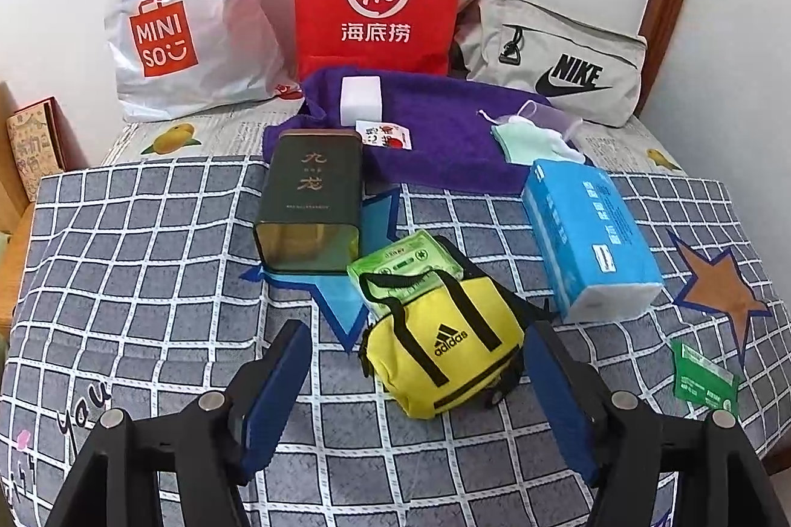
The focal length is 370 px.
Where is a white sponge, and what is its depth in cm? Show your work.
Pixel: (361, 93)
Edge pixels: (339, 102), (382, 99)
Apparent size = √((382 − 339)² + (102 − 99)²) = 43 px
True size ≈ 5.1 cm
Depth = focal length × true size ÷ apparent size = 370 × 5.1 ÷ 43 = 43.9 cm
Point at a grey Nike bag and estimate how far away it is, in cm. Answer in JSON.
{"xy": [551, 64], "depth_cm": 49.9}
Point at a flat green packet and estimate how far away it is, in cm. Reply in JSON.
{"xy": [704, 379], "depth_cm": 24.1}
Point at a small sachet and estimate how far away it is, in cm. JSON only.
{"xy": [383, 132], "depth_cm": 42.0}
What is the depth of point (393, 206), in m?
0.356
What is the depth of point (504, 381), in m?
0.239
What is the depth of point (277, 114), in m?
0.451
